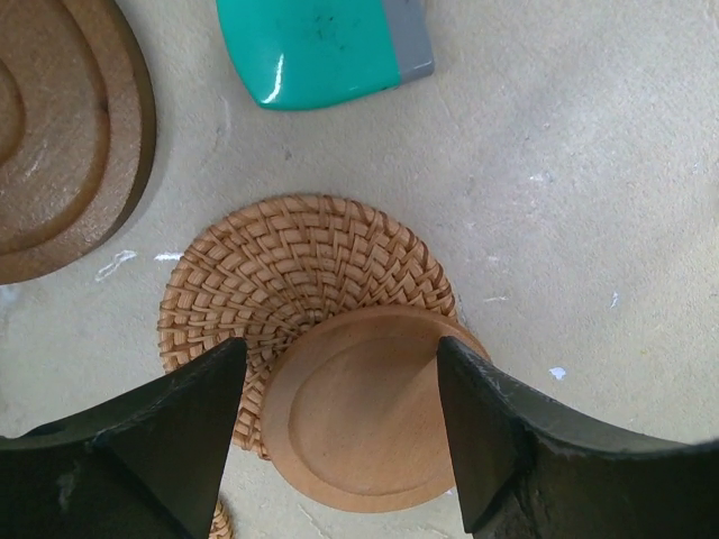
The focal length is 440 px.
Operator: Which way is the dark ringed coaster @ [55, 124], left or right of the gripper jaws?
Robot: For alignment with the dark ringed coaster @ [55, 124], the direction of travel is left.
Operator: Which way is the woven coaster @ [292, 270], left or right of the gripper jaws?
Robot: For alignment with the woven coaster @ [292, 270], the direction of travel is left.
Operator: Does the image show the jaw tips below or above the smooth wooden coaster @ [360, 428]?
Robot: The jaw tips appear above the smooth wooden coaster @ [360, 428] in the image.
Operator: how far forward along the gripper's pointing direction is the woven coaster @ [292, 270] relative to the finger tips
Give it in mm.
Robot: The axial distance from the jaws to the woven coaster @ [292, 270] is 21 millimeters.
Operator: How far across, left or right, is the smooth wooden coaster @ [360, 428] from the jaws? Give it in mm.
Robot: For the fingers to line up with the smooth wooden coaster @ [360, 428], the hand should shift 6 millimeters right.
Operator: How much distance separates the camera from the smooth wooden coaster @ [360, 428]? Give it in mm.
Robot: The scene depth at the smooth wooden coaster @ [360, 428] is 163 millimeters.
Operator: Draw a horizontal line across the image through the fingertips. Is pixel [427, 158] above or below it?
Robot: Pixel [427, 158] appears above the fingertips in the image.
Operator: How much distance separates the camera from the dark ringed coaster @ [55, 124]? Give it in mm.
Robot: The estimated depth of the dark ringed coaster @ [55, 124] from the camera is 125 millimeters.
